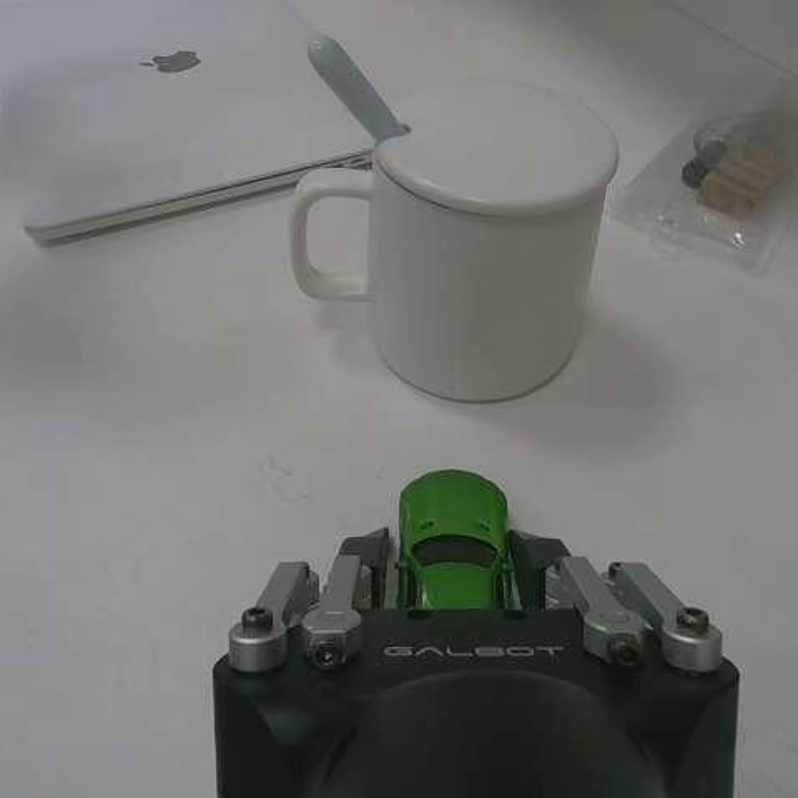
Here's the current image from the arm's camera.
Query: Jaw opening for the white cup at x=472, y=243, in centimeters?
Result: 11.2 centimeters
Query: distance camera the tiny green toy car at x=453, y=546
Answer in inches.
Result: 8.0 inches
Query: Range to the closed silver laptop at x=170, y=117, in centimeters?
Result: 39.2 centimeters
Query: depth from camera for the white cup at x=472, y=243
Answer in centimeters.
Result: 21.2 centimeters
